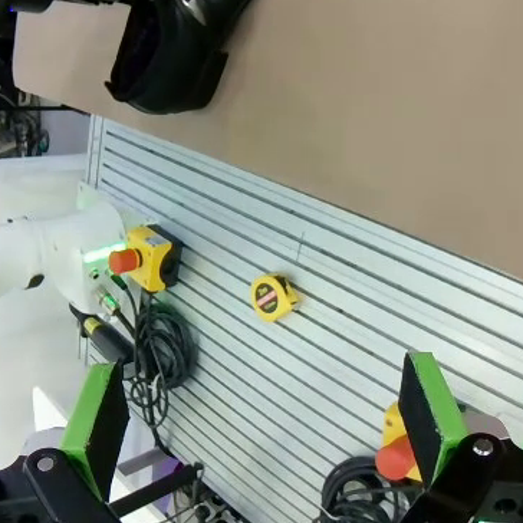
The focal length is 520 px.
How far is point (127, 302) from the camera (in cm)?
87.0
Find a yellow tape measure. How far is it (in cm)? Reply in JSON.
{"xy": [275, 295], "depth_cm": 65.6}
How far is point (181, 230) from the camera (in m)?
0.80
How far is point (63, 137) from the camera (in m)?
2.68
